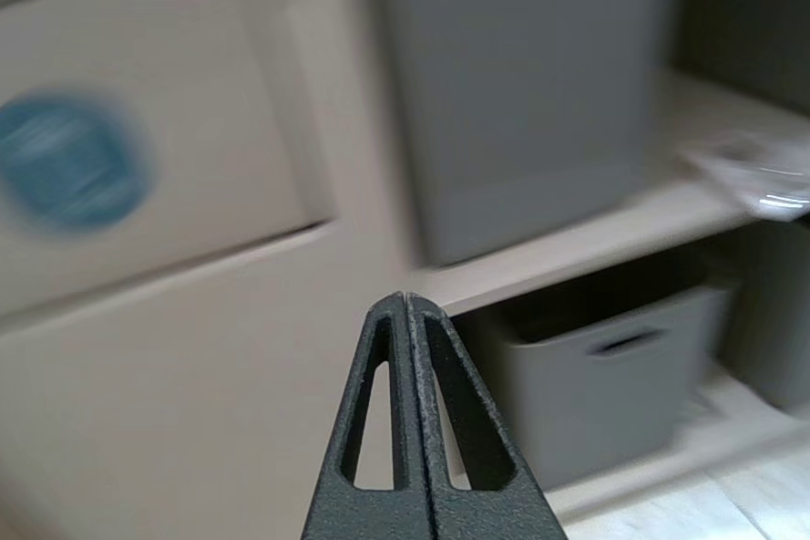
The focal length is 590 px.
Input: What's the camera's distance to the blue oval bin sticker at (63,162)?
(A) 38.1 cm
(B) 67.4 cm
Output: (A)
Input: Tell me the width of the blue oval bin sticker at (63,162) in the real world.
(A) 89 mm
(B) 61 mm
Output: (A)
